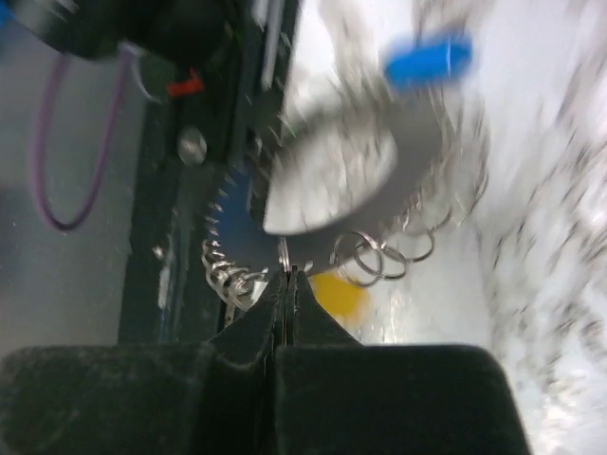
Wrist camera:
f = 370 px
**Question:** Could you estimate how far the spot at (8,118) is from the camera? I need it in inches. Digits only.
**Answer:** 19.6

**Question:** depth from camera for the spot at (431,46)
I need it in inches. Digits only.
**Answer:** 8.2

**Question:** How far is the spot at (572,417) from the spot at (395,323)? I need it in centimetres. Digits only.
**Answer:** 9.5

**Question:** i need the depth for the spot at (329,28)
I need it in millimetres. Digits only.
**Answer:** 250

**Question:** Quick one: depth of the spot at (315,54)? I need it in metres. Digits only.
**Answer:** 0.256

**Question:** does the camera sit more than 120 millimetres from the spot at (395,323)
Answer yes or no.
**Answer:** Yes

